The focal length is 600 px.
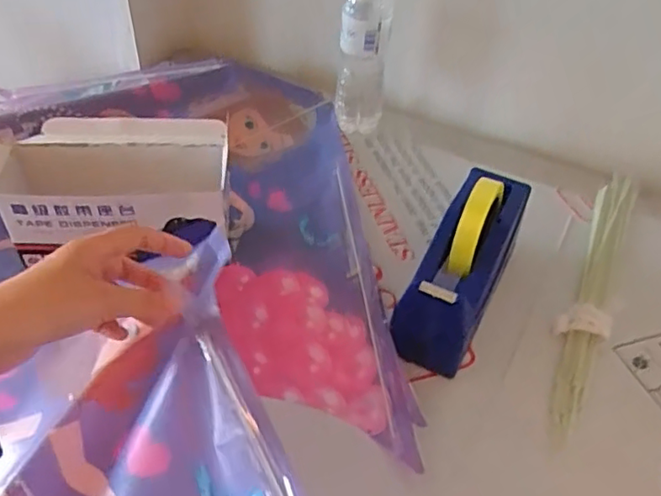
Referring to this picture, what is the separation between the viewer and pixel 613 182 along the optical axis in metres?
0.785

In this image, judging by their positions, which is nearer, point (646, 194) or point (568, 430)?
point (568, 430)

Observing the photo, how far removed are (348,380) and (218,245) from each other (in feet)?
0.561

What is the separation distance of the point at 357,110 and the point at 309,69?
48.3 centimetres

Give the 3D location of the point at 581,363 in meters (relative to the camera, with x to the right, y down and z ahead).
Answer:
(0.236, 0.109, 0.567)

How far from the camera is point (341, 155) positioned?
0.785 meters

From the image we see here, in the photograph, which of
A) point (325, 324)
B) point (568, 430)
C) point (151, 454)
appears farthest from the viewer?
point (325, 324)

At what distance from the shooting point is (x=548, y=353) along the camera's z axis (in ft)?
1.893

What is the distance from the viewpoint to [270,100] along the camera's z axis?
2.732 ft

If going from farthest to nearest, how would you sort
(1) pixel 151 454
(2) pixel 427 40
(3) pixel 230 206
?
(2) pixel 427 40
(3) pixel 230 206
(1) pixel 151 454

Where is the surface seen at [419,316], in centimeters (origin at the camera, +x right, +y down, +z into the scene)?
(7.8, 6.0, 52.6)

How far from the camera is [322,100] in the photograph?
0.861 metres

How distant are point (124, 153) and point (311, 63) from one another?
27.94 inches

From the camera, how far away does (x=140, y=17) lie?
52.31 inches

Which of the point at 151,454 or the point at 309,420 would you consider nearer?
the point at 151,454

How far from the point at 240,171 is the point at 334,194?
12.4 cm

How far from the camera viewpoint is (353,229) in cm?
68.9

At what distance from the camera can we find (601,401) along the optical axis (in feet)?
1.742

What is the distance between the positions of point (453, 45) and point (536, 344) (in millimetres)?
429

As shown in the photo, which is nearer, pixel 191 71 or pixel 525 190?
pixel 525 190

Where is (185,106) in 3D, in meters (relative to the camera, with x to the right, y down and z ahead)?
(-0.197, -0.192, 0.816)

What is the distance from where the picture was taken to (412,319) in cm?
53.2

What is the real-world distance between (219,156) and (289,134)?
0.689 feet
